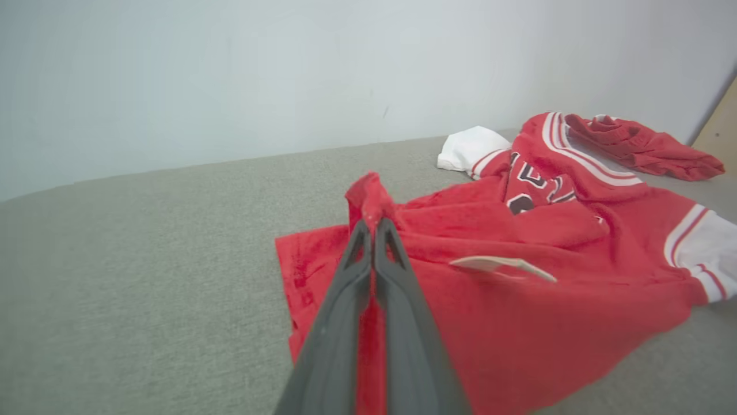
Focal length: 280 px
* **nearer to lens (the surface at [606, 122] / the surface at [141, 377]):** The surface at [141, 377].
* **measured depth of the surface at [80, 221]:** 0.27 m.
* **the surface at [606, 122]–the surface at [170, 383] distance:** 0.57 m.
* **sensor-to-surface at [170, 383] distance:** 0.15 m.
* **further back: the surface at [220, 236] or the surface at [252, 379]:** The surface at [220, 236].
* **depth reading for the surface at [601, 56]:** 0.66 m.
